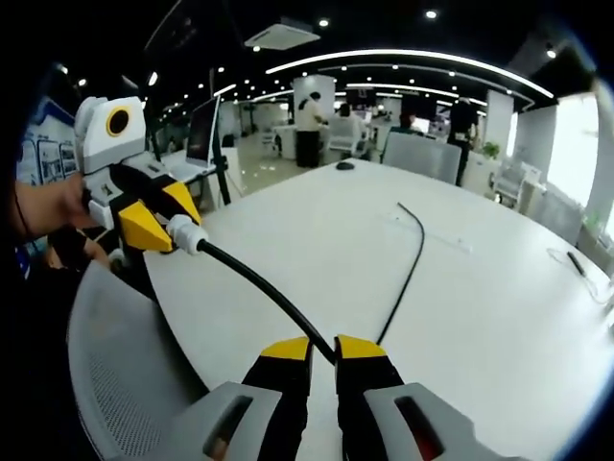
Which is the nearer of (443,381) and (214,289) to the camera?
(443,381)

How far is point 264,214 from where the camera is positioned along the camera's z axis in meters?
0.603

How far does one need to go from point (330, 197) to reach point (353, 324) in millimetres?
489

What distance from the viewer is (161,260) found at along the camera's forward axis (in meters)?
0.421

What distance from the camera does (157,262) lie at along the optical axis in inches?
16.32

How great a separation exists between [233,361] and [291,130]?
4281mm

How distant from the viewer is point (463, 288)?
337 mm

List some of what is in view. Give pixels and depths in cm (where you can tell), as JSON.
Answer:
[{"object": "cable", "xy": [250, 279]}, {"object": "gland", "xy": [187, 235], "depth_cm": 10.4}]

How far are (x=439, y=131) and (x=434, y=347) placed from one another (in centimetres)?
365.3

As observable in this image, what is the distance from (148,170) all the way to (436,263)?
525 mm

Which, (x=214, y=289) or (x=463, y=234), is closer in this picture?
(x=214, y=289)

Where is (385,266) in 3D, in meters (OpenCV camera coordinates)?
(0.146, 0.057, 0.409)

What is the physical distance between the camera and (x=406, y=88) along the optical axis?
14.504ft

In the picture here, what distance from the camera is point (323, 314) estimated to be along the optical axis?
317 mm

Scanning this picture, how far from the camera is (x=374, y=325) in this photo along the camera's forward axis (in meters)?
0.296

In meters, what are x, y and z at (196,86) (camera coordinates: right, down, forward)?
(-3.270, -4.158, 3.620)

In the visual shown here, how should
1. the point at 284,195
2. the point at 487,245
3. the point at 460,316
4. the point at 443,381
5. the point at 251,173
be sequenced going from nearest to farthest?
the point at 443,381 → the point at 460,316 → the point at 487,245 → the point at 284,195 → the point at 251,173

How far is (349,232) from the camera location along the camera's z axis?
0.513 meters
